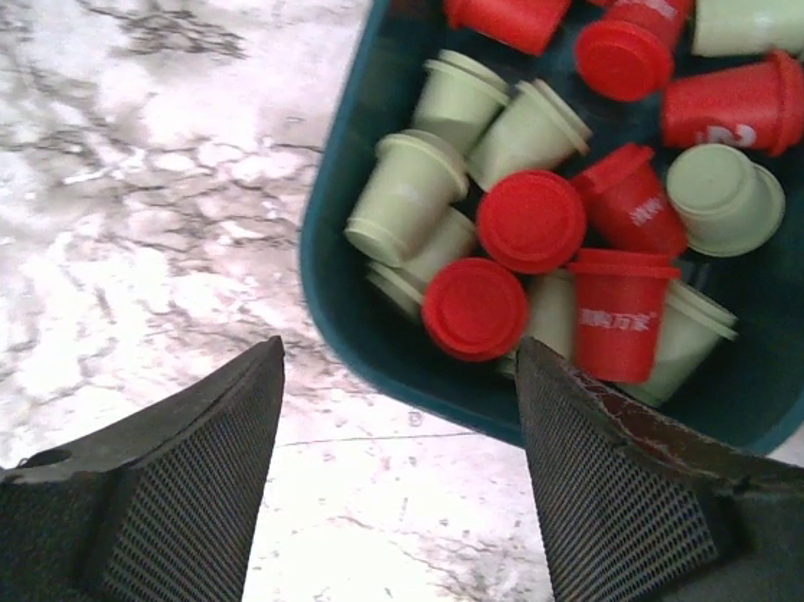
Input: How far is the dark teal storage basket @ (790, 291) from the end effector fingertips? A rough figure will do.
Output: ~0.13 metres.
